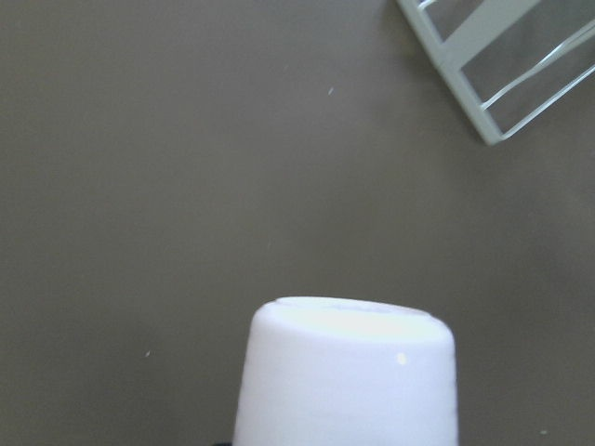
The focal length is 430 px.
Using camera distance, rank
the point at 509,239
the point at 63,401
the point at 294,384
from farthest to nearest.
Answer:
the point at 509,239
the point at 63,401
the point at 294,384

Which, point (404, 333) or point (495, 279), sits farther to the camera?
point (495, 279)

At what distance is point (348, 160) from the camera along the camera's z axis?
247 millimetres

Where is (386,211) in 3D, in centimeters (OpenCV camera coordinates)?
(5.2, -0.8, 25.2)

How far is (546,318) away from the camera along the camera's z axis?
0.272 metres

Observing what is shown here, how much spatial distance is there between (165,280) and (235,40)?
0.136 metres

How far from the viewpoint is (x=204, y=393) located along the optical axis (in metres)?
0.247

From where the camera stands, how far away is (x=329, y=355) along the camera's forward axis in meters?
0.138

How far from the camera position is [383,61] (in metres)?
0.245

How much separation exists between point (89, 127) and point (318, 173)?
0.125 m

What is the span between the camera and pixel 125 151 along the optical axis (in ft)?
0.758

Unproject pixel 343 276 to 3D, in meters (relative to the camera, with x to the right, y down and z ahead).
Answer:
(0.027, 0.030, 0.252)

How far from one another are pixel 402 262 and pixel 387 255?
10mm

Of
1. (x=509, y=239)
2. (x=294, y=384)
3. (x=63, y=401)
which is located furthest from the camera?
(x=509, y=239)

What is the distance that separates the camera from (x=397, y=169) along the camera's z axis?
25.1 centimetres

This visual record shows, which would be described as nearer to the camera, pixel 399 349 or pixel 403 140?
pixel 399 349

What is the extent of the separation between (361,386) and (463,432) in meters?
0.177

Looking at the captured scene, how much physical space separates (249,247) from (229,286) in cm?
2.5

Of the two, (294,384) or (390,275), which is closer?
(294,384)

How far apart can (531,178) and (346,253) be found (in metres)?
0.123

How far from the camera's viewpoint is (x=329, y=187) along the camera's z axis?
0.247 metres

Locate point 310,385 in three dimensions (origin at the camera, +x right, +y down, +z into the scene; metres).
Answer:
(0.004, 0.050, 0.137)

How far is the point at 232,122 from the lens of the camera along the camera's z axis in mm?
237
